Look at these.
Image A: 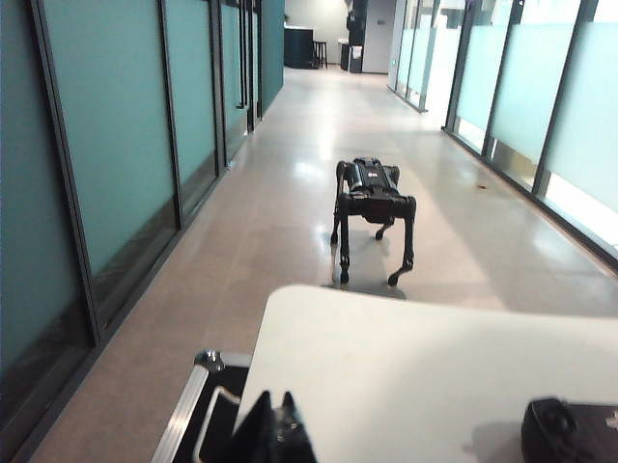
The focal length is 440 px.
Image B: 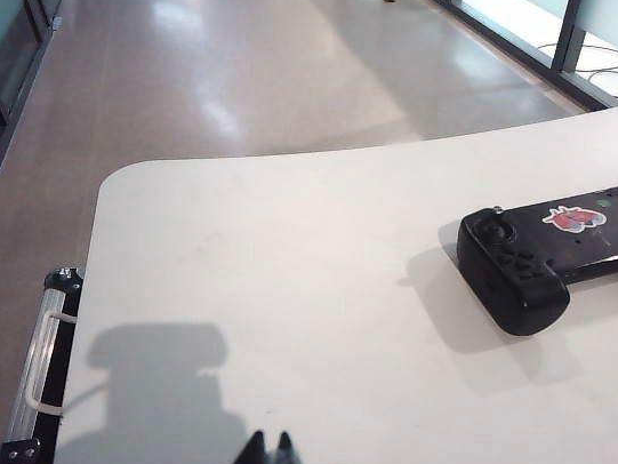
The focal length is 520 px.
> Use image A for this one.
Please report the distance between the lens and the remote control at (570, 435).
Approx. 1.2 ft.
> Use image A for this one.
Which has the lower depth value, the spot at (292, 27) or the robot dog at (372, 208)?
The robot dog at (372, 208).
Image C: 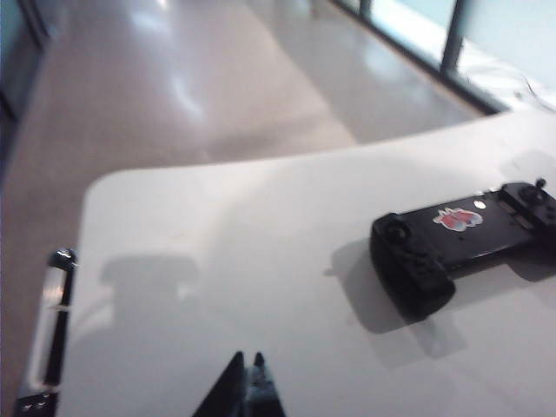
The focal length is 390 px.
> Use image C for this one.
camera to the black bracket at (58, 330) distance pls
Approx. 1.3 ft.
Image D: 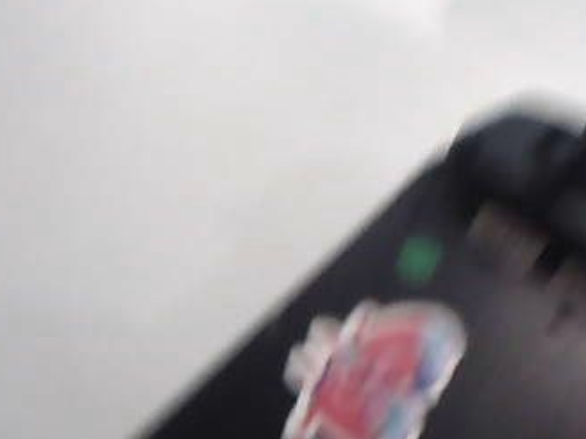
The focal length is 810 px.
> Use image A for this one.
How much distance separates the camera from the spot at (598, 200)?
Approx. 8.2 ft.
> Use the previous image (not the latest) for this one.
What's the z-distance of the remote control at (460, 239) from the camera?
Approx. 1.3 ft.
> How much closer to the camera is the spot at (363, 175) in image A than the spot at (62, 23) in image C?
3.7 ft.
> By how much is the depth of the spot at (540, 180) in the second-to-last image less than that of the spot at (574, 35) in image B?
5.7 ft.
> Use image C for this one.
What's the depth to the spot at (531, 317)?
Approx. 1.2 ft.
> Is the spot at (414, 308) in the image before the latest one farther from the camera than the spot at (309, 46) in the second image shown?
No.
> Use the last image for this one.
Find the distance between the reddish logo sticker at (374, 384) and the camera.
Approx. 0.6 ft.
